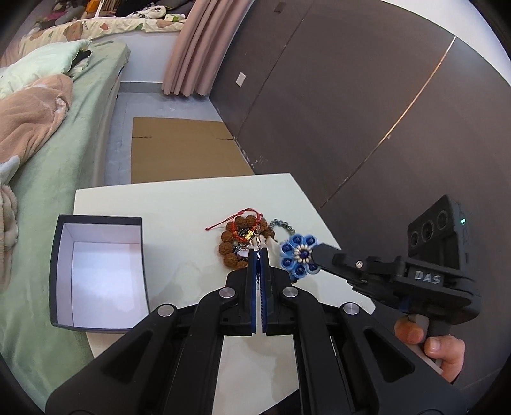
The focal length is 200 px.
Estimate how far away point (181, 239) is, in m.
0.256
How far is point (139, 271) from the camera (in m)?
0.199
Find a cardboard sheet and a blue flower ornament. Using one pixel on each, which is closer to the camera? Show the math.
Cardboard sheet: pixel (169, 149), depth ~ 101.4 cm
Blue flower ornament: pixel (295, 250), depth ~ 16.0 cm
Comparison: 16.0 < 101.4
Answer: blue flower ornament
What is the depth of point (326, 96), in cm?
72.5
